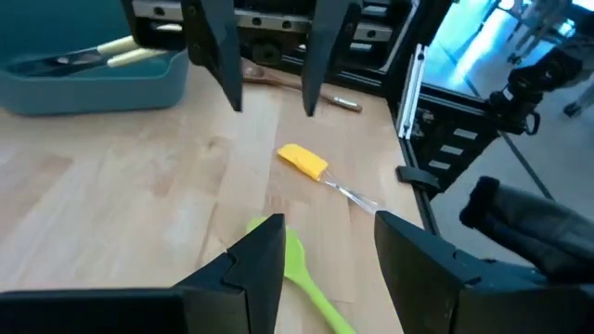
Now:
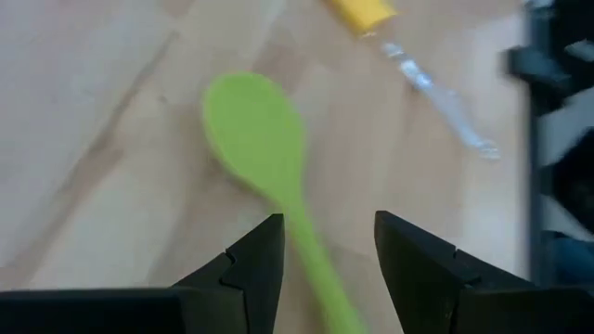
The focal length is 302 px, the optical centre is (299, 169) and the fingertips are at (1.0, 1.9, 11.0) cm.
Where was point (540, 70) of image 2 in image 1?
[418, 177]
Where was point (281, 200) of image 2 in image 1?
[300, 281]
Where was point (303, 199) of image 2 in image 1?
[309, 278]
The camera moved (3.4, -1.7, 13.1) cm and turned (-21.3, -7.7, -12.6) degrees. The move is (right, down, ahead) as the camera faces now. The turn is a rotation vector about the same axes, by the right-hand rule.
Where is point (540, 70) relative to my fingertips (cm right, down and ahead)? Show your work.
In image 1: (418, 177)
Lens distortion: small
Without the rotation = (418, 177) rotated by (21.3, 7.7, 12.6) degrees = (483, 93)
Shift in x = 483 − 540 = -57 px
Pixels from centre = 483 − 299 = 184 px
Depth = (focal length × move right − pixels from centre × move ahead) ÷ shift = (302 × 3.4 − 184 × 13.1) ÷ (-57) = (1026.8 − 2410.4) ÷ (-57) = -1383.6 ÷ (-57) = 24.3 cm
Right of the camera ≈ 19.7 cm
Down from the camera ≈ -8.1 cm
From the fingertips = (right, down, depth) − fingertips = (19.7, -8.1, 24.3) − (1.0, 1.9, 11.0) = (18.7, -10.0, 13.3) cm
Between the fingers? no
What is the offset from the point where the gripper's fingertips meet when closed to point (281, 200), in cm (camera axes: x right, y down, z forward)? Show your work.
In image 1: (300, 281)
Lens distortion: small
Without the rotation = (300, 281) rotated by (21.3, 7.7, 12.6) degrees = (328, 167)
Shift in x = 328 − 281 = 47 px
Pixels from centre = 328 − 299 = 29 px
Depth = (focal length × move right − pixels from centre × move ahead) ÷ shift = (302 × 3.4 − 29 × 13.1) ÷ 47 = (1026.8 − 379.9) ÷ 47 = 646.9 ÷ 47 = 13.8 cm
Right of the camera = (x − centre x) × depth ÷ focal length = (281 − 299) × 13.8 ÷ 302 = -0.8 cm
Down from the camera = (y − centre y) × depth ÷ focal length = (200 − 169) × 13.8 ÷ 302 = 1.4 cm
From the fingertips = (right, down, depth) − fingertips = (-0.8, 1.4, 13.8) − (1.0, 1.9, 11.0) = (-1.8, -0.5, 2.8) cm
Between the fingers? no
